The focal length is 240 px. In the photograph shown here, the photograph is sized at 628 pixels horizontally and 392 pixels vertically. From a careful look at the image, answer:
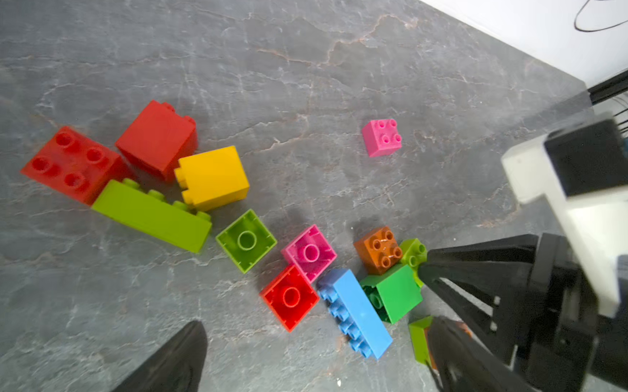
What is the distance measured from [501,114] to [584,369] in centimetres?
37.7

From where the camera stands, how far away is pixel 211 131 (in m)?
0.21

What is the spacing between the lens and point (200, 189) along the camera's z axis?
164mm

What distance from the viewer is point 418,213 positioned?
27.4 cm

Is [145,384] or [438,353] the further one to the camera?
[438,353]

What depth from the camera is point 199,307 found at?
0.574ft

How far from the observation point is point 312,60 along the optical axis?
26.8 centimetres

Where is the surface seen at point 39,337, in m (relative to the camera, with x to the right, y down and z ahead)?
(-0.162, 0.078, 0.143)

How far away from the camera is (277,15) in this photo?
0.27 metres

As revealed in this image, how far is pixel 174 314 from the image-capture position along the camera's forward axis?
169mm

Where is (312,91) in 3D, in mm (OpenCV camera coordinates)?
(-2, -104, 258)

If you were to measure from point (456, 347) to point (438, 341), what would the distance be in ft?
0.04

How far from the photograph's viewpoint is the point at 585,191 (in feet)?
0.39

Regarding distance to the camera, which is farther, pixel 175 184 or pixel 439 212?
pixel 439 212

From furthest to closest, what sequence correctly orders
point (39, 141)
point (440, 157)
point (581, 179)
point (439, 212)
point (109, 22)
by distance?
point (440, 157)
point (439, 212)
point (109, 22)
point (39, 141)
point (581, 179)

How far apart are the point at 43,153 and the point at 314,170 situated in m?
0.18

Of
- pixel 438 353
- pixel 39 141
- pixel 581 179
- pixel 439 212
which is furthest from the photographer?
pixel 439 212

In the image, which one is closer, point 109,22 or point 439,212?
point 109,22

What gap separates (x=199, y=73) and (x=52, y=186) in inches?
5.36

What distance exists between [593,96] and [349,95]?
67.8 cm

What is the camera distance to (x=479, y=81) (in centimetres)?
38.3

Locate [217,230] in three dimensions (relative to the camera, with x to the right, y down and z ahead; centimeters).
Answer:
(-7.6, 2.6, 19.1)

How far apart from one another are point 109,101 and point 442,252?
29.4 cm
